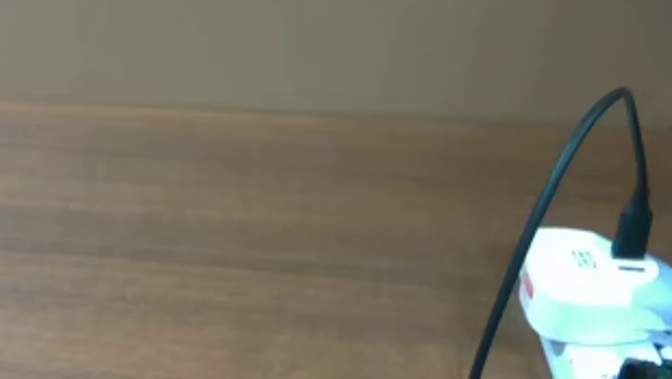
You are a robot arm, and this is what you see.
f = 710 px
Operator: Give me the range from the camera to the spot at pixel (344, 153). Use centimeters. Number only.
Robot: 57.5
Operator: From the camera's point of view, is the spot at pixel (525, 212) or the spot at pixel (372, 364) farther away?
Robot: spot at pixel (525, 212)
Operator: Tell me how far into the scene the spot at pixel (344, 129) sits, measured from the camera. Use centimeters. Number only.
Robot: 61.7
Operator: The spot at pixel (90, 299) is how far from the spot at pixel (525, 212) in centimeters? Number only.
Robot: 29.8
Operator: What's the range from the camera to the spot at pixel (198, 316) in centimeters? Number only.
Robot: 39.2
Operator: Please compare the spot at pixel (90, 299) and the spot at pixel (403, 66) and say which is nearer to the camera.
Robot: spot at pixel (90, 299)
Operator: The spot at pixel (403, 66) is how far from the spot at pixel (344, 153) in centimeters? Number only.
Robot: 10.7
